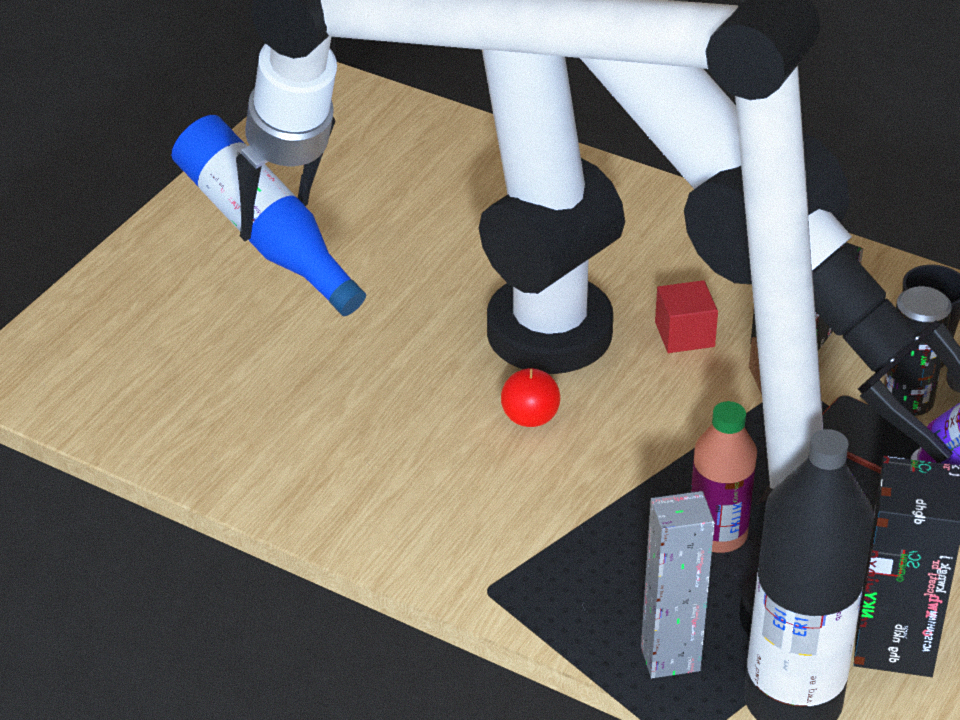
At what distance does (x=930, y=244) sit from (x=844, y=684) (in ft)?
5.499

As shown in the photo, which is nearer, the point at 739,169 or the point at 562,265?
the point at 739,169

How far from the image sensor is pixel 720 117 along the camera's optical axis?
6.340ft

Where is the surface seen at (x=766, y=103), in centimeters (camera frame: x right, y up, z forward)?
(21.5, 19.2, 163.3)

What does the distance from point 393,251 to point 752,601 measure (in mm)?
653

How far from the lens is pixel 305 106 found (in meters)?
1.838

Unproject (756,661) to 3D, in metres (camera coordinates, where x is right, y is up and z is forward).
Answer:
(0.238, -0.259, 1.875)

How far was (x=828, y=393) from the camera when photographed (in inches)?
88.01

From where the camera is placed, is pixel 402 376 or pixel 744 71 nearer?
pixel 744 71

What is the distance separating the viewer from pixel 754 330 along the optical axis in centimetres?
227.9

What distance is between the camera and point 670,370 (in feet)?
7.425

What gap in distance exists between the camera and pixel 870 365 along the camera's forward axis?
1.930 m

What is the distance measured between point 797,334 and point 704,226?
0.210m

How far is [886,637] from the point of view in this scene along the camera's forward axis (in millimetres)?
1926

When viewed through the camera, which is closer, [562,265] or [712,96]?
[712,96]

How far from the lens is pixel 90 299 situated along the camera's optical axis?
2354 mm

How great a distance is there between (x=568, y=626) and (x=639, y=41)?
1.970 feet

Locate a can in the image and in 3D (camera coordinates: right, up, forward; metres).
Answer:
(921, 363), at (0.436, -0.003, 2.155)
